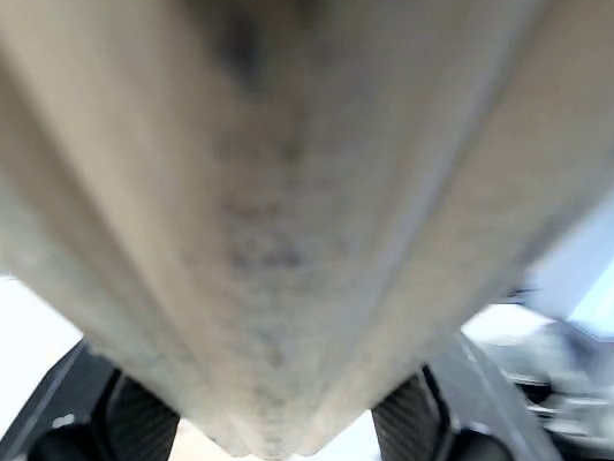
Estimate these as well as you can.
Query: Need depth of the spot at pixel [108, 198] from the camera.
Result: Approx. 3.8 cm.
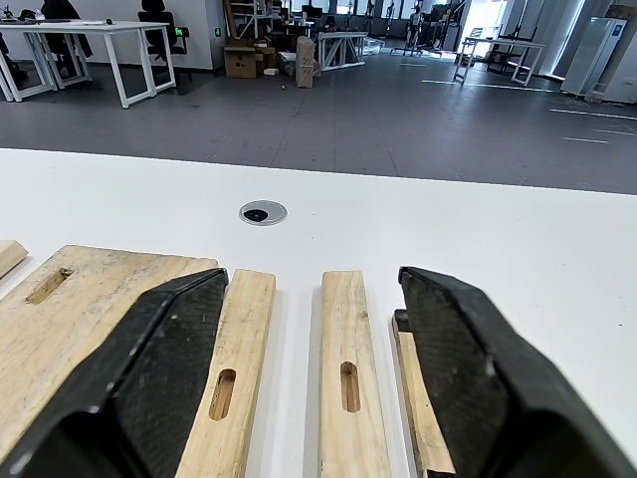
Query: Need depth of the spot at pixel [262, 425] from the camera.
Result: Approx. 18.5 cm.
